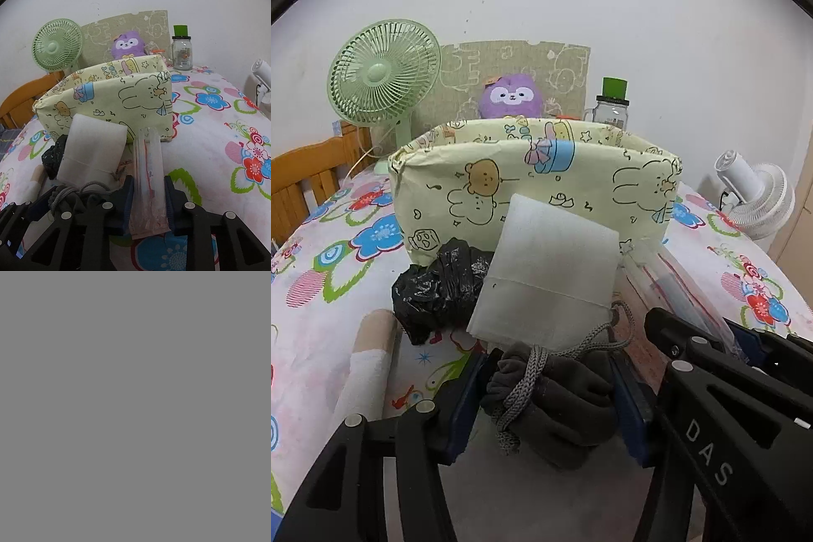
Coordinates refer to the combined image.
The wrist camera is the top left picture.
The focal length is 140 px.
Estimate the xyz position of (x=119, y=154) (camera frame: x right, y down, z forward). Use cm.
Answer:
(-1.7, 2.0, 14.6)

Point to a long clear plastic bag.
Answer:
[150,162]

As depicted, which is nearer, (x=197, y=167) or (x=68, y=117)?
(x=197, y=167)

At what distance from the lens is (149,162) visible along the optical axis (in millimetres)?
116

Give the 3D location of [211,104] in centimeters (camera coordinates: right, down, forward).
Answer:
(15.6, -6.8, 24.5)

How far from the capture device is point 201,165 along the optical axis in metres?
0.15

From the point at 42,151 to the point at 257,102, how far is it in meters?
0.85

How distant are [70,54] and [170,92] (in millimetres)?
445

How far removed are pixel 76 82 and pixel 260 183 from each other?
14.62 inches

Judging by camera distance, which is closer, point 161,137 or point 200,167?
point 200,167

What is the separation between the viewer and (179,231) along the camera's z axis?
5.8 cm

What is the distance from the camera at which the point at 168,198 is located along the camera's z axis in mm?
83

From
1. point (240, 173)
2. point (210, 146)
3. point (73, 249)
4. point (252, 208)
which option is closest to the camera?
point (73, 249)

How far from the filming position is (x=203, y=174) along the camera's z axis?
0.450 ft

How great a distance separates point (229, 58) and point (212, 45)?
116 mm

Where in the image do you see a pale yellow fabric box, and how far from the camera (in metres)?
(109,100), 0.147 metres

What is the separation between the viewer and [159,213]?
0.297ft

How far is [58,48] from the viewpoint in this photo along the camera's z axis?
0.34 meters

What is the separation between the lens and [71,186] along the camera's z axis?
0.417 feet
